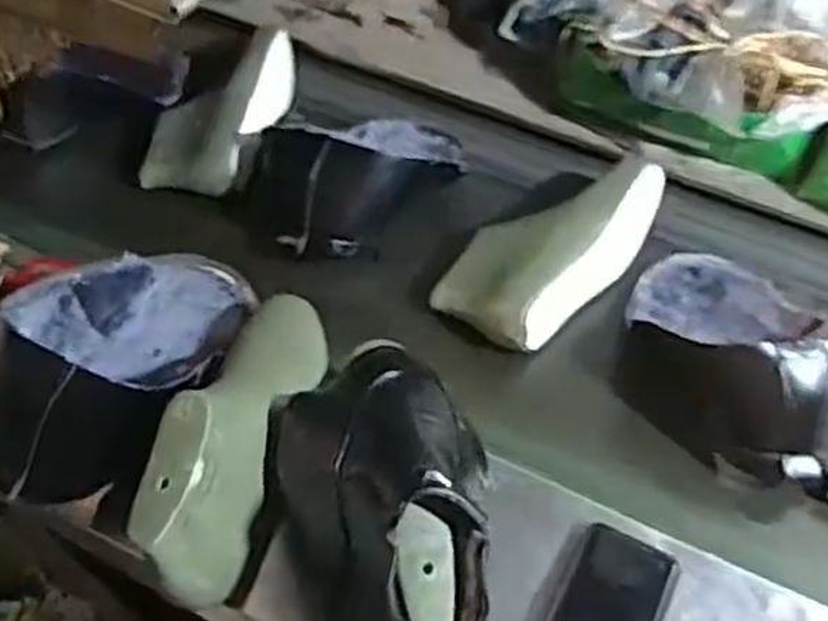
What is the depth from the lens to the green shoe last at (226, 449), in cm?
71.7
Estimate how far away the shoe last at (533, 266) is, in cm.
98.5
